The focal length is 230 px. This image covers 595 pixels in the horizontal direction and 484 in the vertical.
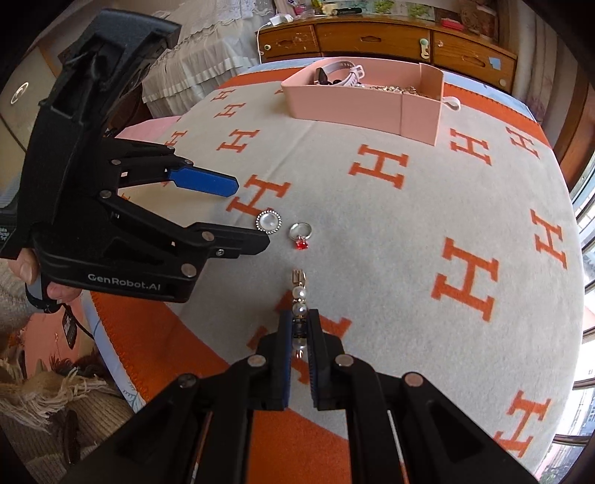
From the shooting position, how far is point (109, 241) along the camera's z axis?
69 millimetres

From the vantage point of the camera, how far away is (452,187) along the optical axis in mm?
146

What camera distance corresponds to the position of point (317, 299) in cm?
13.6

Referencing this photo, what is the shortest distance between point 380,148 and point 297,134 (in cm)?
9.1

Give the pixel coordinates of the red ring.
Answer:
(299, 232)

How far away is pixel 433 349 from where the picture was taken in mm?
105

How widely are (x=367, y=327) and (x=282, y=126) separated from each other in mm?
232

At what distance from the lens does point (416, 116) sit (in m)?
0.15

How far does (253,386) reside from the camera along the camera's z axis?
6.7 centimetres

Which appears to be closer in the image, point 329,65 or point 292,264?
point 292,264

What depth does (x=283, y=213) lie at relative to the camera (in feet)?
0.57

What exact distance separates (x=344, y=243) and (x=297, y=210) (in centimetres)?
4.6

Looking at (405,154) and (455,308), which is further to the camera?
(405,154)

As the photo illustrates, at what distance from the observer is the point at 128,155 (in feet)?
0.39

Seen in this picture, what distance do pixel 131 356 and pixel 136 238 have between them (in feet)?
0.47

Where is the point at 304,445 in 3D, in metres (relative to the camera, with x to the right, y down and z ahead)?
(0.003, 0.108, 0.097)

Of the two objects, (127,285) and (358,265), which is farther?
(358,265)

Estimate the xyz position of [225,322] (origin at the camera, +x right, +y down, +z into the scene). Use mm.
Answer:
(-49, 45, 144)

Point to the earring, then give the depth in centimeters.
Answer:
[298, 298], 13.1 centimeters
